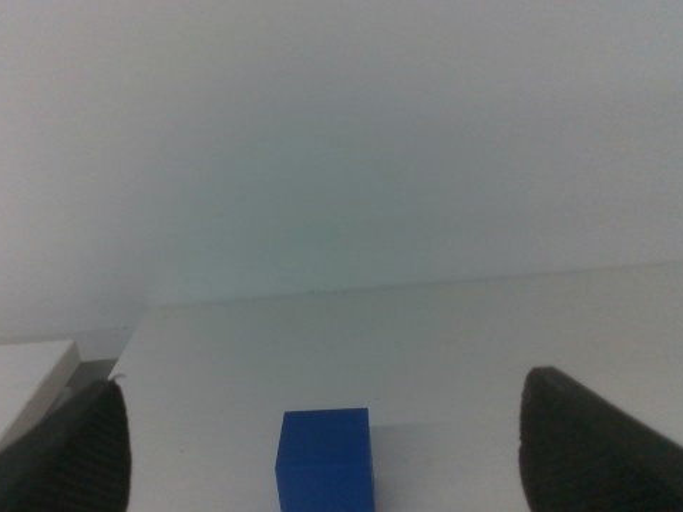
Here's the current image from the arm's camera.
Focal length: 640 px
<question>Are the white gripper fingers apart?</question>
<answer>The gripper fingers are apart, but they are black, not white.</answer>
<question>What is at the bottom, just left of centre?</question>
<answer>It is a blue cube.</answer>
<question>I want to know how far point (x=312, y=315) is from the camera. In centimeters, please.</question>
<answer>61 centimetres.</answer>
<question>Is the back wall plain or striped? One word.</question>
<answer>Plain</answer>
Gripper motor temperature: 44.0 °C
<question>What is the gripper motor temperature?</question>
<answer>The gripper motor temperature is 44.0 °C.</answer>
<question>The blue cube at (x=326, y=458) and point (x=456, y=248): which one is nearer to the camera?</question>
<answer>The blue cube at (x=326, y=458).</answer>
